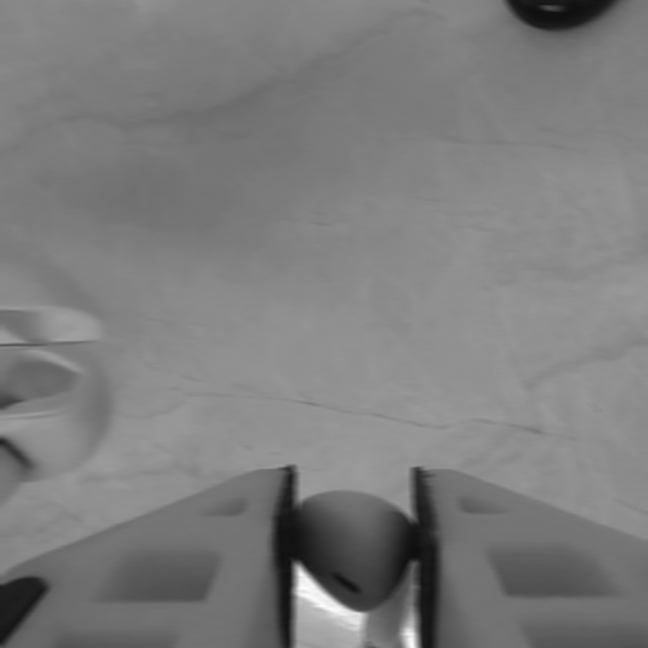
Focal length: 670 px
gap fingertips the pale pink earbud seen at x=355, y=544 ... 0.7 cm.
